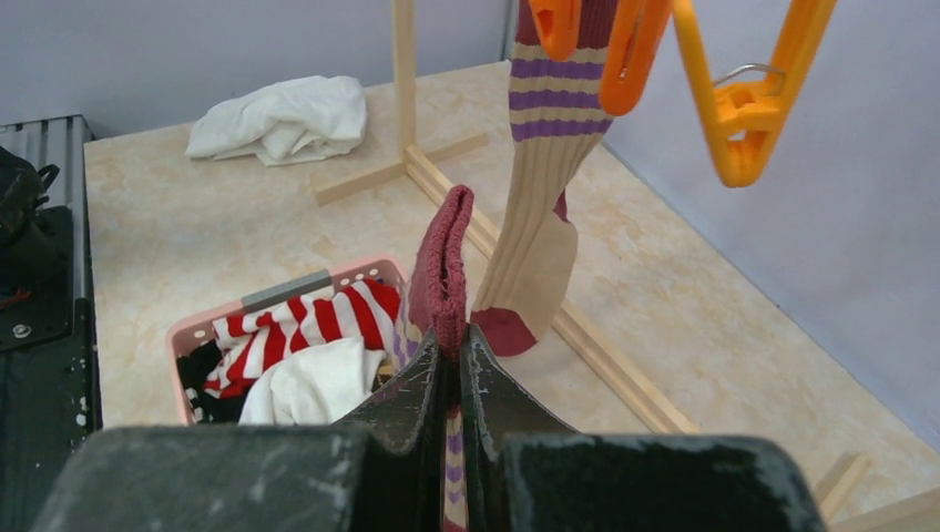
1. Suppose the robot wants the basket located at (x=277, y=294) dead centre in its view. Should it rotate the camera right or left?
Left.
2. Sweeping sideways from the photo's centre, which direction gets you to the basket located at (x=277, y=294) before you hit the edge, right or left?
Left.
